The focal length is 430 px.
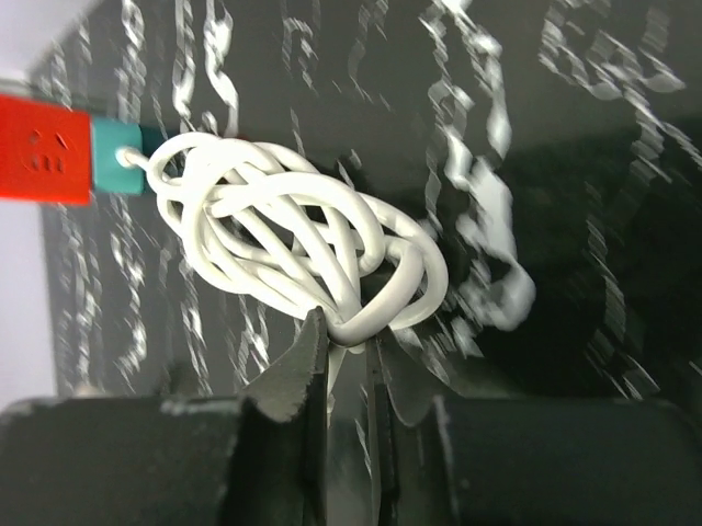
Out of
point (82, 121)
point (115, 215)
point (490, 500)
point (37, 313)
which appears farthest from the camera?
point (37, 313)

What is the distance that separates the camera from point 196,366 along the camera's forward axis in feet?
0.896

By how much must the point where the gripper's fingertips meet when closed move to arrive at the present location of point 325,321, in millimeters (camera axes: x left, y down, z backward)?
(8, -3, 15)

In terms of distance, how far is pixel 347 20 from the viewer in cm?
17.1

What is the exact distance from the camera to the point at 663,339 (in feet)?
0.364

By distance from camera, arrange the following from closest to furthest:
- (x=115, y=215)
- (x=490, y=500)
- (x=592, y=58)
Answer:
(x=490, y=500)
(x=592, y=58)
(x=115, y=215)

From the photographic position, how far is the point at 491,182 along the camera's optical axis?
13.8 cm

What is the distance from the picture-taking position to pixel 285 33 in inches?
7.67

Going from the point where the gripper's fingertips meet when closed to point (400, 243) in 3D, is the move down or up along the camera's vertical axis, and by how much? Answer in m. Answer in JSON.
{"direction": "up", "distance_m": 0.028}

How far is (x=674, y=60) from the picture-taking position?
105mm

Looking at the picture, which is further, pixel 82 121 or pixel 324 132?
pixel 82 121

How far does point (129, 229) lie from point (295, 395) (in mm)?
297

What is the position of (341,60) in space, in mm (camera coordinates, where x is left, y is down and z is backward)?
(6, -85, -174)

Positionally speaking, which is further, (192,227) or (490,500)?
(192,227)

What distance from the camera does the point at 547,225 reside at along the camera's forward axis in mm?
128

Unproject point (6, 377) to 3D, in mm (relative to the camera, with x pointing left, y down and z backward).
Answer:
(411, 129, -500)

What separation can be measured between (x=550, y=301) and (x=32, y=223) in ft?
1.890

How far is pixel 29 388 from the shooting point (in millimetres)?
514

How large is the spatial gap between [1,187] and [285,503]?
0.288 metres

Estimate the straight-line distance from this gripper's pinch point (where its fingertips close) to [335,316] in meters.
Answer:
0.008

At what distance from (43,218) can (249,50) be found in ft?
1.325

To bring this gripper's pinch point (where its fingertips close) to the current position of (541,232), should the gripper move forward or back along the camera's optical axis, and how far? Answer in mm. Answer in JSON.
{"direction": "back", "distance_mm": 20}

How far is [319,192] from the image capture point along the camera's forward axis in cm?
15.1

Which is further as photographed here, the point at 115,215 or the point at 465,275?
the point at 115,215

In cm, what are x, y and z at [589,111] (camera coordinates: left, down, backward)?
(-6.5, -4.3, -11.8)

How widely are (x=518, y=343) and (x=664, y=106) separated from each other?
2.98 inches
